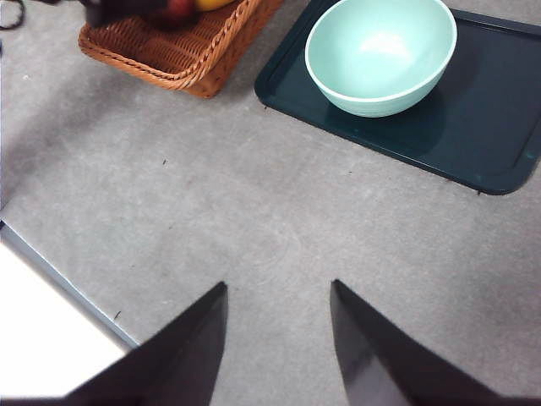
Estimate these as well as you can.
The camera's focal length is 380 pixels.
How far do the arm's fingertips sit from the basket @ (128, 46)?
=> Distance is 44.3 centimeters.
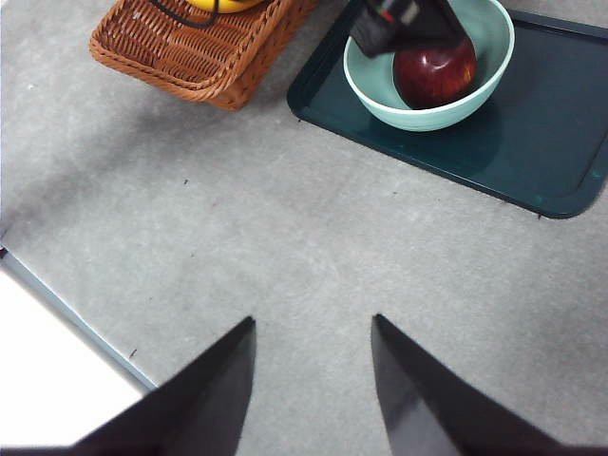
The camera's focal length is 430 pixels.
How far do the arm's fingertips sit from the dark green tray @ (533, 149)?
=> Distance is 26.9 centimeters.
